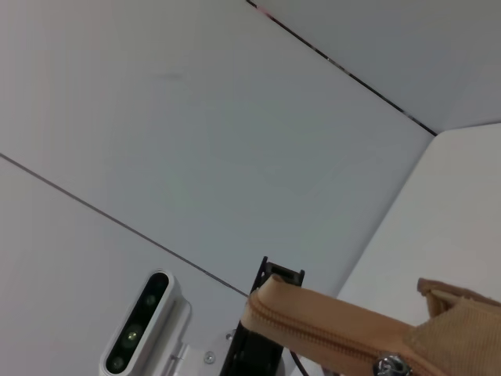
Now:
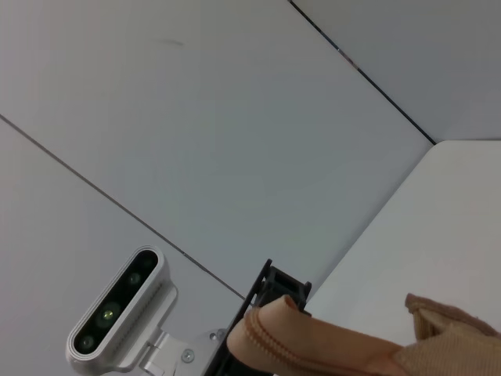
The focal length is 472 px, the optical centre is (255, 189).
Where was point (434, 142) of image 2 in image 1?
[435, 134]
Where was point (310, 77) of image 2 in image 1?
[304, 88]
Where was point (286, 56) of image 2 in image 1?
[278, 71]
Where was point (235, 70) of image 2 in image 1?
[232, 92]
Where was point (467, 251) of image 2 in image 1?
[476, 235]
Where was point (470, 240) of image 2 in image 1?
[478, 224]
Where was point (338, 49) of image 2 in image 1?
[328, 58]
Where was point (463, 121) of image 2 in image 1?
[458, 110]
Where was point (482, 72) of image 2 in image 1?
[465, 61]
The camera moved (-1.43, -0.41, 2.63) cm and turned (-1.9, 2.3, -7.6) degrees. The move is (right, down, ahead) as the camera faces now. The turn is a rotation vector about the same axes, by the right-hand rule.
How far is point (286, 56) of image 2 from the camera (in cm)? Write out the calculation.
Match in image 1: (278, 71)
Lens distortion: small
Without the rotation = (278, 71) rotated by (1.9, -2.3, 7.6) degrees = (276, 57)
Parallax in x = 276 - 286 = -10 px
Pixels from centre = 276 - 255 = 21 px
Depth = (focal length × move right - pixels from centre × move ahead) / parallax = (472 × (-1.43) - 21 × 2.63) / (-10) = (-674.96 - 55.23) / (-10) = -730.19 / (-10) = 73.0 cm
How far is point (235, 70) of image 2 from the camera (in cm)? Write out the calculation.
Match in image 1: (232, 92)
Lens distortion: small
Without the rotation = (232, 92) rotated by (1.9, -2.3, 7.6) degrees = (227, 72)
Parallax in x = 227 - 235 = -8 px, too small to triangulate
Depth by eye ≈ 71.6 cm
